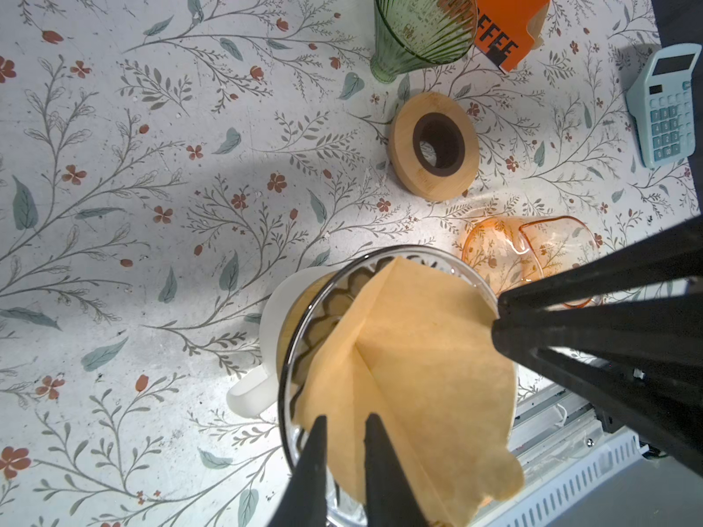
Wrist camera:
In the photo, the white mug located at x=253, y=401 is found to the left of the gripper.
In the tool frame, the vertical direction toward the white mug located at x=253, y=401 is down.
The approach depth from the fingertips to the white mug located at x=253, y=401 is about 0.110 metres.
